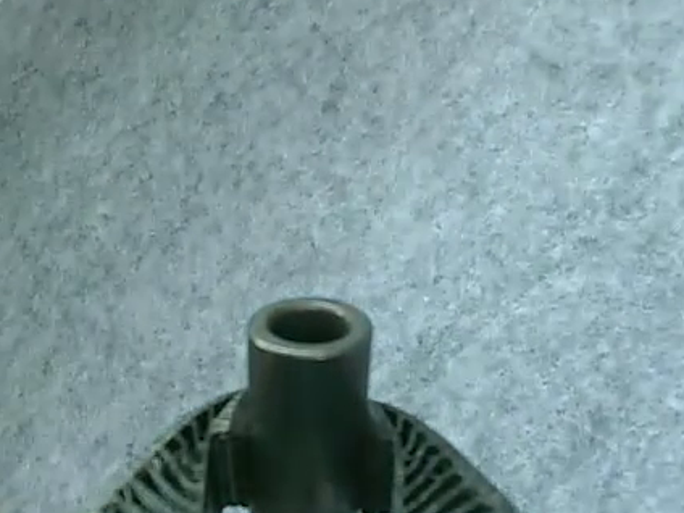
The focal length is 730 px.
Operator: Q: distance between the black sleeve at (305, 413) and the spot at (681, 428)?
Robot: Roughly 11.1 cm in a straight line.
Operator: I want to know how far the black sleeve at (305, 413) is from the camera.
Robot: The camera is 10.2 cm from the black sleeve at (305, 413).
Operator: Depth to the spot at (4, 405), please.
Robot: It's roughly 27.3 cm from the lens.
